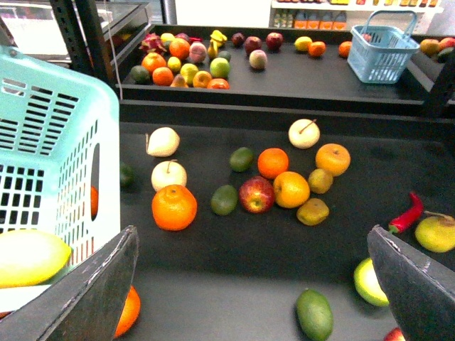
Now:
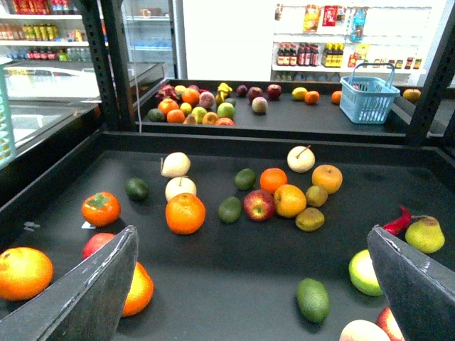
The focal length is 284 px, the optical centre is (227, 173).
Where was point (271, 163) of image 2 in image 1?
[271, 135]
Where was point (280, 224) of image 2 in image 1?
[280, 216]
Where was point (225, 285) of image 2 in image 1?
[219, 294]
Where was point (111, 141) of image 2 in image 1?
hidden
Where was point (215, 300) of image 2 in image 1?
[208, 313]
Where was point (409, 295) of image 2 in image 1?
on the gripper
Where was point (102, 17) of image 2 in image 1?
out of view
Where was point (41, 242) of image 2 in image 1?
hidden
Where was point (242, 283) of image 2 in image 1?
[238, 291]
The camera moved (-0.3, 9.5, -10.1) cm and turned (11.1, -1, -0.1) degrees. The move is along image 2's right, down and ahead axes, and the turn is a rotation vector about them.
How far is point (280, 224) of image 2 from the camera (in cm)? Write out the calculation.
Same point in image 1: (280, 216)
Lens distortion: small
With the camera's turn undone = (280, 216) rotated by (-11.1, 1, 0.1) degrees = (288, 275)
Disparity in y = 275 - 224 = 51 px
Pixels from centre = 275 - 173 = 102 px
Depth = (focal length * move down - pixels from centre * move ahead) / disparity = (284 * 9.5 - 102 * (-10.1)) / 51 = (2698 - (-1030.2)) / 51 = 3728.2 / 51 = 73.1 cm
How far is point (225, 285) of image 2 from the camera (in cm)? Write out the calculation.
Same point in image 1: (219, 294)
Lens distortion: small
With the camera's turn undone = (219, 294) rotated by (-11.1, 1, 0.1) degrees = (223, 366)
Disparity in y = 366 - 285 = 81 px
Pixels from centre = 366 - 173 = 193 px
Depth = (focal length * move down - pixels from centre * move ahead) / disparity = (284 * 9.5 - 193 * (-10.1)) / 81 = (2698 - (-1949.3)) / 81 = 4647.3 / 81 = 57.4 cm
